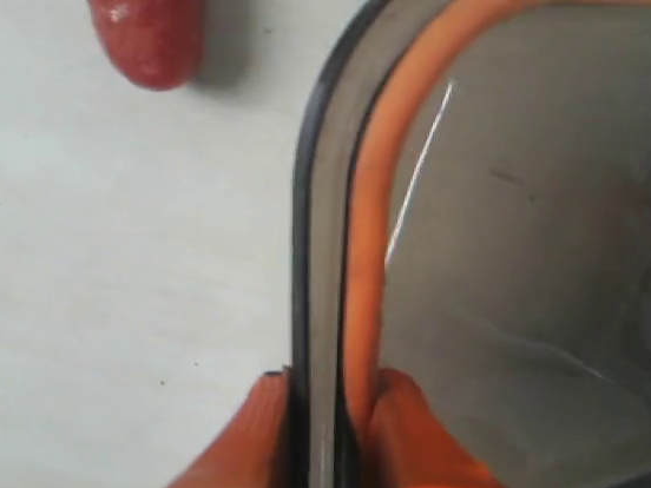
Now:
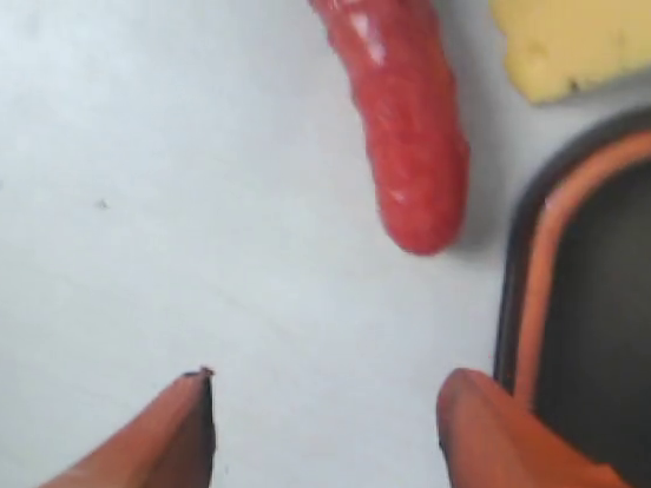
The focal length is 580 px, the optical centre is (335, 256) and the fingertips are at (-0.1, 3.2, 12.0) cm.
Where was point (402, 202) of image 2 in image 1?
[118, 22]
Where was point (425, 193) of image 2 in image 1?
[141, 11]
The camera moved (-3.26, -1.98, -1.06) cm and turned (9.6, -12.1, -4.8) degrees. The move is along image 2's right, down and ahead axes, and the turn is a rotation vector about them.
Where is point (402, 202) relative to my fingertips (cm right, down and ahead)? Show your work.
Match in image 1: (118, 22)
Lens distortion: small
Without the rotation = (118, 22) rotated by (-9.6, 12.1, 4.8) degrees = (271, 127)
Disparity in x = 271 − 402 = -131 px
Pixels from centre = 271 − 335 = -64 px
Depth = (focal length × move right − pixels from centre × move ahead) / disparity = (580 × (-3.26) − (-64) × (-1.06)) / (-131) = (-1890.8 − 67.84) / (-131) = -1958.64 / (-131) = 15.0 cm
Right of the camera = (x − centre x) × depth / focal length = (402 − 335) × 15.0 / 580 = 1.7 cm
Down from the camera = (y − centre y) × depth / focal length = (202 − 256) × 15.0 / 580 = -1.4 cm
Offset = (right, down, depth) − fingertips = (1.7, -1.4, 15.0) − (-0.1, 3.2, 12.0) = (1.8, -4.6, 3.0) cm
Would the fingertips close on that exact spot? no
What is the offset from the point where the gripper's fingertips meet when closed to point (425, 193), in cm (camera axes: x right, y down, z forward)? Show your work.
Match in image 1: (141, 11)
Lens distortion: small
Without the rotation = (141, 11) rotated by (-9.6, 12.1, 4.8) degrees = (292, 118)
Disparity in x = 292 − 425 = -133 px
Pixels from centre = 292 − 335 = -43 px
Depth = (focal length × move right − pixels from centre × move ahead) / disparity = (580 × (-3.26) − (-43) × (-1.06)) / (-133) = (-1890.8 − 45.58) / (-133) = -1936.38 / (-133) = 14.6 cm
Right of the camera = (x − centre x) × depth / focal length = (425 − 335) × 14.6 / 580 = 2.3 cm
Down from the camera = (y − centre y) × depth / focal length = (193 − 256) × 14.6 / 580 = -1.6 cm
Offset = (right, down, depth) − fingertips = (2.3, -1.6, 14.6) − (-0.1, 3.2, 12.0) = (2.4, -4.8, 2.6) cm
Would the fingertips close on that exact spot? no
